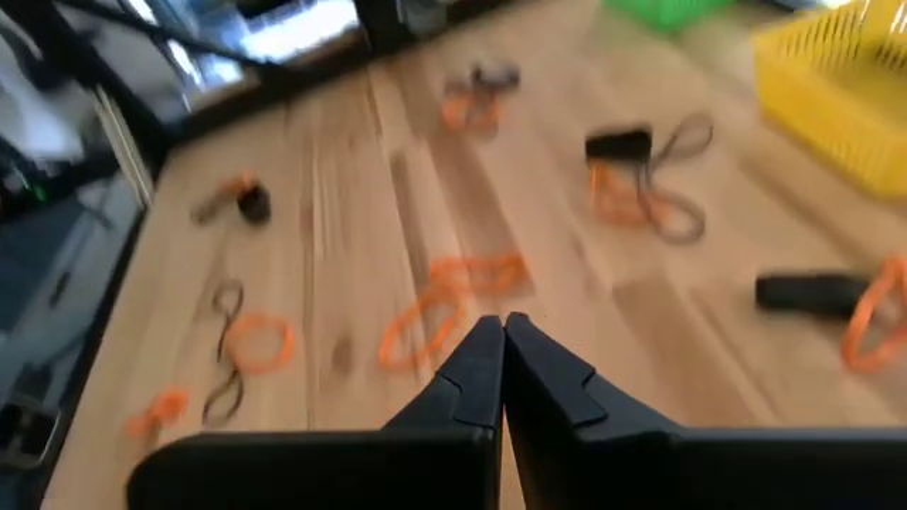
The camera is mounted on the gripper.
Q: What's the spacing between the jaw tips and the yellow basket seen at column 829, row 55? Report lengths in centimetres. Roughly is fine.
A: 41 centimetres.
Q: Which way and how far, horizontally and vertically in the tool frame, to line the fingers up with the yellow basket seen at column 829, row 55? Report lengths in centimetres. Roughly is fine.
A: Right 28 centimetres, then up 8 centimetres.
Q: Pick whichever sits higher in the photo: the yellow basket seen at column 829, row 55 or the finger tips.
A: The yellow basket seen at column 829, row 55.
